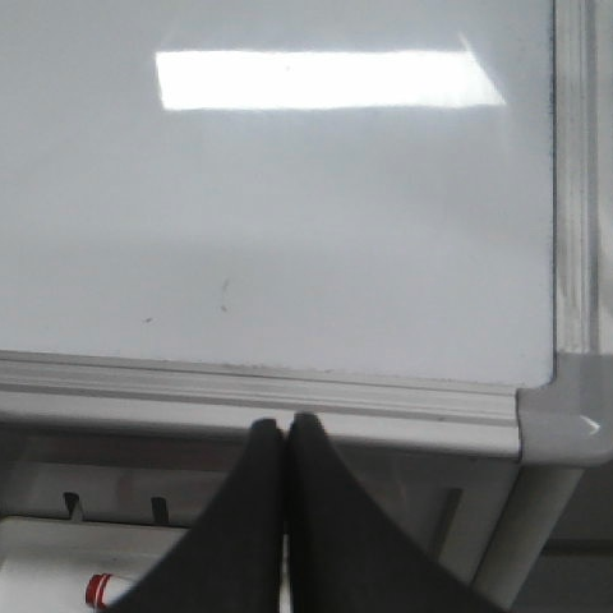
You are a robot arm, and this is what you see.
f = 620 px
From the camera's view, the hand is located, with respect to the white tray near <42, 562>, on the right.
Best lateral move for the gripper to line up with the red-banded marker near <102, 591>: left.
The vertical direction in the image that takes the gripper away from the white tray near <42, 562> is up.
